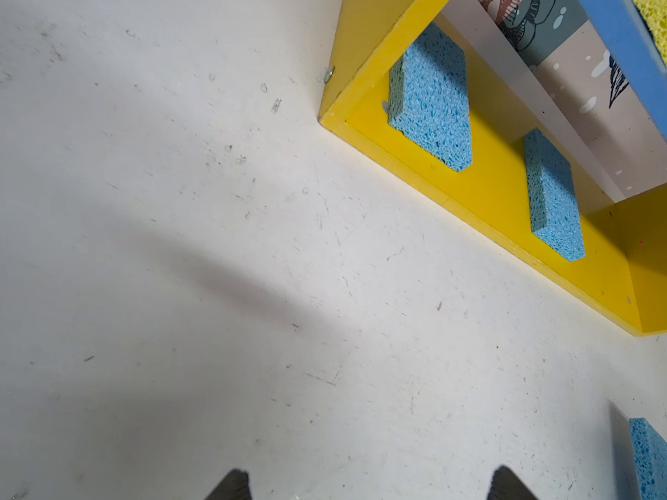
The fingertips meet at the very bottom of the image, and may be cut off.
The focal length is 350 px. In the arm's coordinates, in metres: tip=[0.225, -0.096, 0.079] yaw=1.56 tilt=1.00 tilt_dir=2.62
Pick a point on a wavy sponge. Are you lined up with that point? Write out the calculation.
Wavy sponge: at (663, 18)
Where the gripper would land, going straight down: (258, 463)
Offset right in the picture ≈ 0.126 m
Offset up in the picture ≈ 0.189 m
Picture right, in the arm's axes = (cos(yaw), sin(yaw)) = (cos(1.56), sin(1.56)) = (0.011, 1.000)
Picture up, in the arm's axes = (-sin(yaw), cos(yaw)) = (-1.000, 0.011)
Move = offset right × picture right + offset up × picture up = 0.126 × (0.011, 1.000) + 0.189 × (-1.000, 0.011) = (-0.188, 0.128) m
Target = tip + move = (0.225, -0.096) + (-0.188, 0.128) = (0.037, 0.032) m
Length of the move = √((-0.188)² + 0.128²) = 0.227 m
Lined up (within 0.02 m)? 0.227 ≥ 0.02, so no
